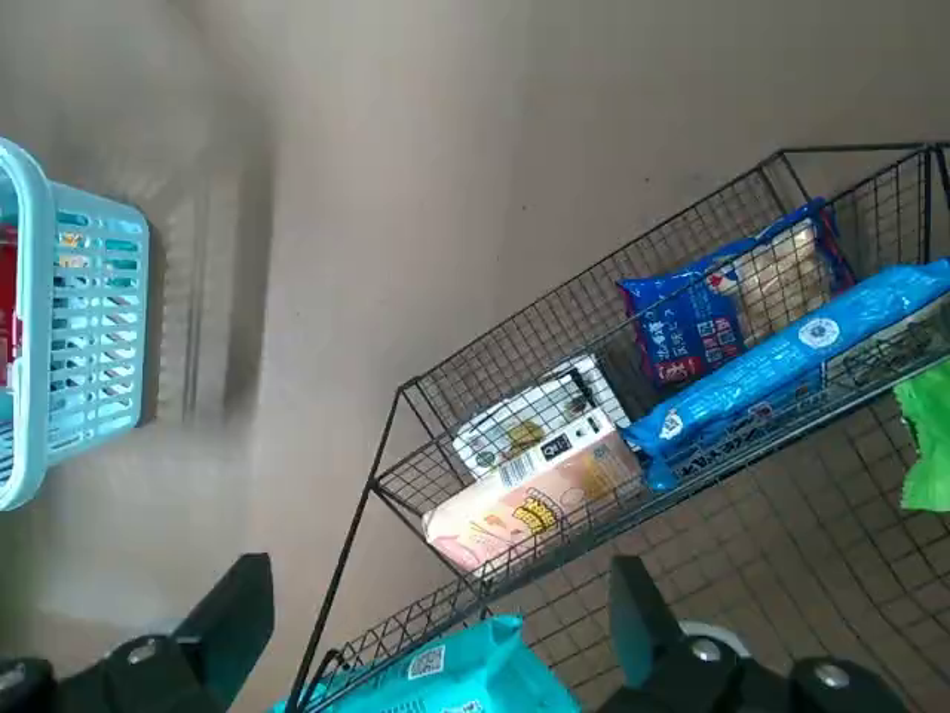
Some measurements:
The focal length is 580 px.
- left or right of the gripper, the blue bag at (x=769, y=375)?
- right
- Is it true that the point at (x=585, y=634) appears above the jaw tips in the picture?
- no
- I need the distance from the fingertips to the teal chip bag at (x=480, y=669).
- around 96 millimeters
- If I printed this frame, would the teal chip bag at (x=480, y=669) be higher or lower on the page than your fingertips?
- lower
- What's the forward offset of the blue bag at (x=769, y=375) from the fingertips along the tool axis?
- around 212 millimeters
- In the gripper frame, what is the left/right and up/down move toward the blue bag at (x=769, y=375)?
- right by 194 millimeters, up by 20 millimeters
